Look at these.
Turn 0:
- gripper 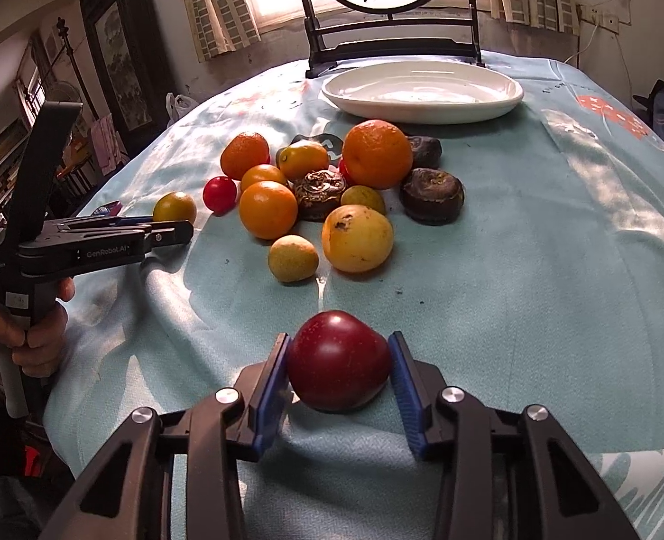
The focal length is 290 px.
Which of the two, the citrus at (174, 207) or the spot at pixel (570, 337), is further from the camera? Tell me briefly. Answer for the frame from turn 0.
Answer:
The citrus at (174, 207), I'd say.
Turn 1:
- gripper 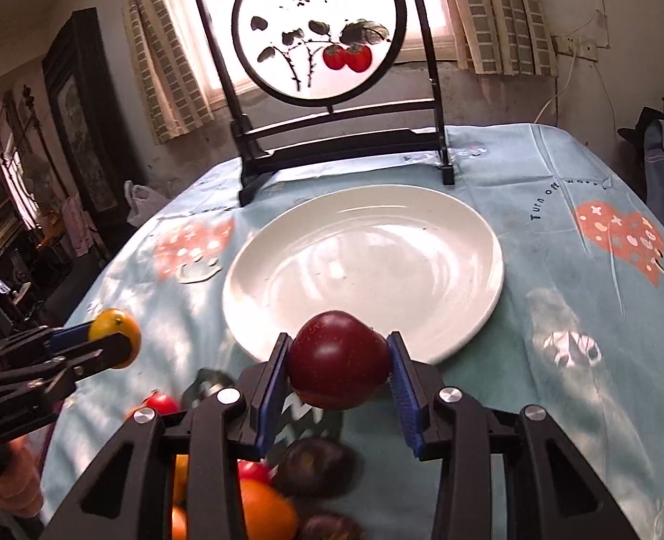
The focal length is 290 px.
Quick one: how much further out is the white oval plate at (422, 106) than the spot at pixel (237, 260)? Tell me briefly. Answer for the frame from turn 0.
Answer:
Around 1.3 inches deeper.
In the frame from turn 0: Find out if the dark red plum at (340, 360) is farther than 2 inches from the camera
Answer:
Yes.
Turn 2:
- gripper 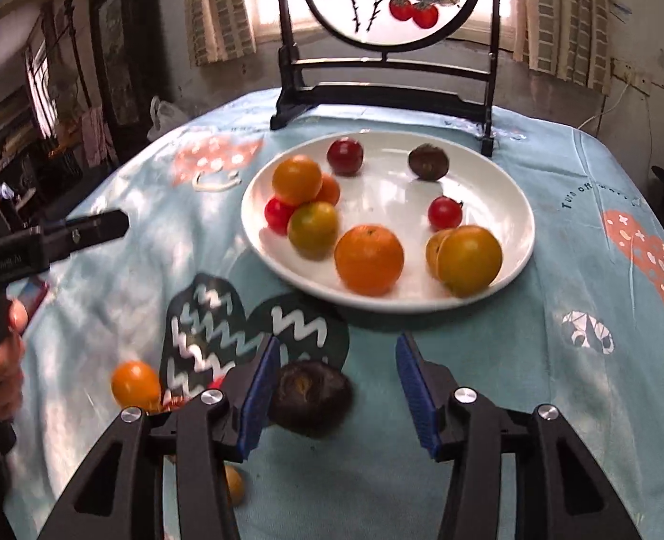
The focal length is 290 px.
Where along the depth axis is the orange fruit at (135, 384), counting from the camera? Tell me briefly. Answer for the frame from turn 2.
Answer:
About 5.5 inches.
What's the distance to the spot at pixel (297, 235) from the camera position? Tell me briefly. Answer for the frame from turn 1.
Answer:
13.5 inches from the camera.
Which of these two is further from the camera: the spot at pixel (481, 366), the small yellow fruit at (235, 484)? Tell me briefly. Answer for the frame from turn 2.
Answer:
The spot at pixel (481, 366) is the more distant one.
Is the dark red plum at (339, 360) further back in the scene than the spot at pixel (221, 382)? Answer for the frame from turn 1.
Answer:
No.
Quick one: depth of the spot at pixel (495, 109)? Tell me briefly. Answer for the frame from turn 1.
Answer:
31.9 inches.
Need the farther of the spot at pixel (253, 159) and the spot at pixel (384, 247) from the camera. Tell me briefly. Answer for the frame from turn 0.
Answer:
The spot at pixel (253, 159) is further away.
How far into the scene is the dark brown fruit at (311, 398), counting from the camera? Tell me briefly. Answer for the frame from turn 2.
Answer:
Close to 5.5 inches.
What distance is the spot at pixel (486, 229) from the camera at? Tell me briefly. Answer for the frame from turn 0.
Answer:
The camera is 6.2 inches from the spot at pixel (486, 229).
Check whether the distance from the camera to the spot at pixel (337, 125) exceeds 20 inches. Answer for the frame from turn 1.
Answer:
Yes.
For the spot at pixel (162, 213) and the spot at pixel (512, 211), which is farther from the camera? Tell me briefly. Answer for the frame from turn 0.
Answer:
It's the spot at pixel (162, 213).
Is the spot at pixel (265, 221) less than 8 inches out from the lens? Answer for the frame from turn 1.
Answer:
No.
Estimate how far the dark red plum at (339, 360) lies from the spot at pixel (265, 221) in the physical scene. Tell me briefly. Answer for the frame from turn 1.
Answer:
Approximately 13.4 inches.
